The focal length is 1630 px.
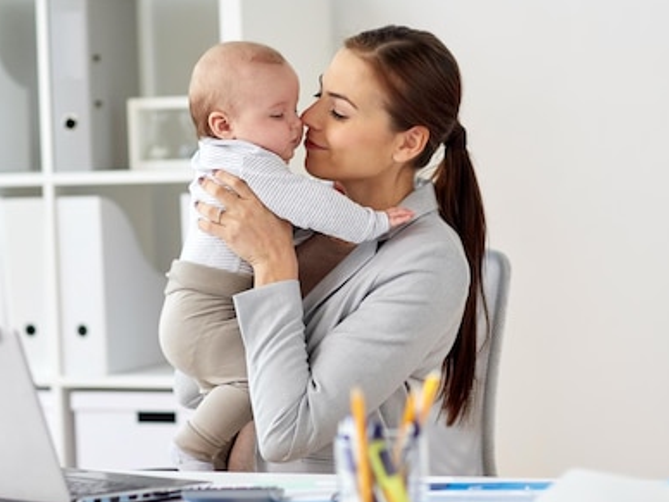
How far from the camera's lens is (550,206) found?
3.54 metres

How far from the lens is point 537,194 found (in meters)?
3.55

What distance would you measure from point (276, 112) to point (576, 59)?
1.21m

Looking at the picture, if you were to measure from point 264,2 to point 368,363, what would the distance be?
56.0 inches

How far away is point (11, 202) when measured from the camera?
359 centimetres

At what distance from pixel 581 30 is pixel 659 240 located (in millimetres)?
478

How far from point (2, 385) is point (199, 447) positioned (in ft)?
2.20

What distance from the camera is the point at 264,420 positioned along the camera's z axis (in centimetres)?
219

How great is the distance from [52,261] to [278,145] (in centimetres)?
121

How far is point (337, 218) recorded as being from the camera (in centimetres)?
231

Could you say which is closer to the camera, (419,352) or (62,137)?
(419,352)

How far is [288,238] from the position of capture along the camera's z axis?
234 centimetres

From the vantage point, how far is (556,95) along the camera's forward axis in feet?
11.5

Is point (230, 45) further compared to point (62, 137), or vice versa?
point (62, 137)

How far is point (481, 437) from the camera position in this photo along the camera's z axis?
2.47 meters

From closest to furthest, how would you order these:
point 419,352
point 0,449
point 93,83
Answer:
1. point 0,449
2. point 419,352
3. point 93,83

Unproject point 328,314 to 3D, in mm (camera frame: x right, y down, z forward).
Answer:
(-9, 90, 2312)

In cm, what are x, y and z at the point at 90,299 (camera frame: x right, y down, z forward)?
(-53, 10, 351)

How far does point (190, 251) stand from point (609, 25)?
138 centimetres

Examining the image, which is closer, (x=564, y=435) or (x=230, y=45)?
(x=230, y=45)

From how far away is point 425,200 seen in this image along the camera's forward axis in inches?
93.4

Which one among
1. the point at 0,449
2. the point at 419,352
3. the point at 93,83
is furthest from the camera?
the point at 93,83

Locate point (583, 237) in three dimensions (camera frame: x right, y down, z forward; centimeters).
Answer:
(54, -3, 353)
